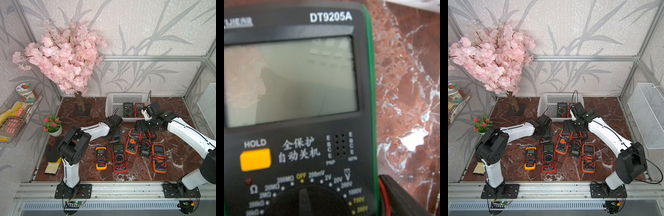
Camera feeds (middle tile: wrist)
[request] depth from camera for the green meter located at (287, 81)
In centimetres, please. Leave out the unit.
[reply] 6.6
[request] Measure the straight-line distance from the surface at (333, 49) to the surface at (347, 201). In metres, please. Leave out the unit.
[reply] 0.068
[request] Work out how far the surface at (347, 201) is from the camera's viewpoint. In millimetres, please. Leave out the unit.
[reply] 75
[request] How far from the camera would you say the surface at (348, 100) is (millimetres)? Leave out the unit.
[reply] 74
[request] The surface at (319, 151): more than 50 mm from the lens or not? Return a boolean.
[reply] True
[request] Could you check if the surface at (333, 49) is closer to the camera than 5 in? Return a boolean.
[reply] True
